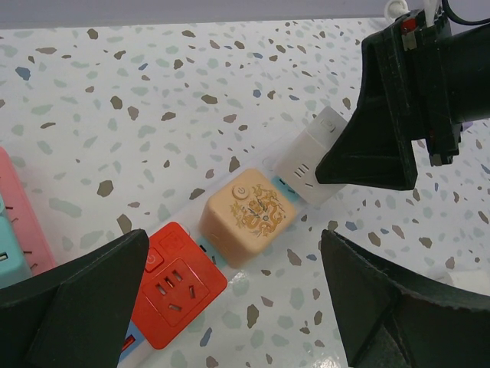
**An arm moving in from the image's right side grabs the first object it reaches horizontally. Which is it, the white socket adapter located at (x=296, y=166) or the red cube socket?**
The white socket adapter

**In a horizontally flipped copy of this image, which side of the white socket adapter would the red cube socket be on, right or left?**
Right

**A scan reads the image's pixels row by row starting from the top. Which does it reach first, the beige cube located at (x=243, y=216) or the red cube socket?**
The beige cube

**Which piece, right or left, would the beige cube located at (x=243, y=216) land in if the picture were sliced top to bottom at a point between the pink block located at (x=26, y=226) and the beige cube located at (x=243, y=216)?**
Right

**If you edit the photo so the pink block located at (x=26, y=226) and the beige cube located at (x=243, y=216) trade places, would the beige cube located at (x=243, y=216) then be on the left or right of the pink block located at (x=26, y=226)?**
Left

